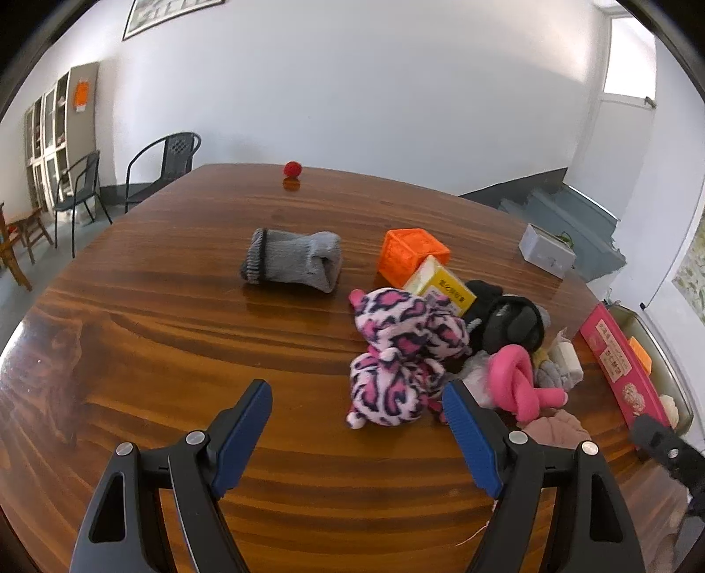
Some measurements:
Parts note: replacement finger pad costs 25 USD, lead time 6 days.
From the camera's point of view, is the orange cube seen at column 412, row 256 more than 7 in away? -> Yes
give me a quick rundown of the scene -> A glossy brown wooden tabletop holds a mix of items, including a spotted plush toy, an orange cube, a rolled grey knit item and a pile of soft things on the right. Behind it are a plain white wall, some furniture on the left and steps on the right. Two gripper fingers show at the bottom.
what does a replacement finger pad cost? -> A replacement finger pad costs 25 USD.
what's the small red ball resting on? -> The small red ball is resting on the wooden table.
Identify the one closer to the camera: the grey-white box seen at column 547, row 249 or the pink knotted toy seen at column 520, row 381. -> The pink knotted toy
Estimate how far from the lens the small red ball seen at column 292, row 169 is. -> 20.6 in
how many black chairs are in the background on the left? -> There are two black chairs.
Estimate the camera's range to the wooden table seen at column 176, row 335. -> 7.6 in
